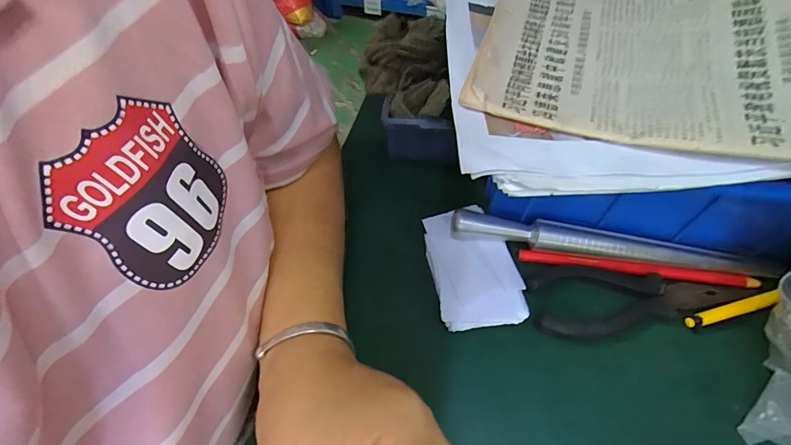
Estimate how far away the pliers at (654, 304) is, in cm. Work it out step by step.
Edges: (531, 290), (755, 291)
Actual size across the view ≈ 15.6 cm
Apparent size = √((755 − 531)² + (291 − 290)²) = 224 px
Focal length ≈ 390 px
Depth = focal length × actual size ÷ apparent size = 390 × 15.6 ÷ 224 = 27.2 cm
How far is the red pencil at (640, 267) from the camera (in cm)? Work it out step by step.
Edges: (517, 253), (762, 283)
Actual size across the view ≈ 18.1 cm
Apparent size = √((762 − 517)² + (283 − 253)²) = 247 px
Depth = focal length × actual size ÷ apparent size = 390 × 18.1 ÷ 247 = 28.6 cm
